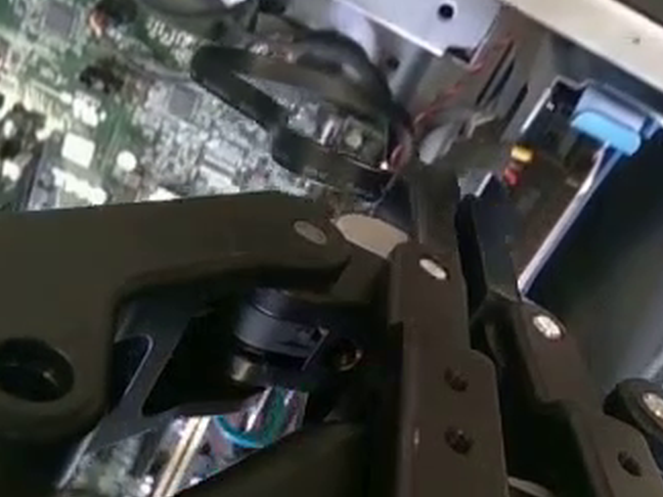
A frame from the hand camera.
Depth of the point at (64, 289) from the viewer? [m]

0.08 metres

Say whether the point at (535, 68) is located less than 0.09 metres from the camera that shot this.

no

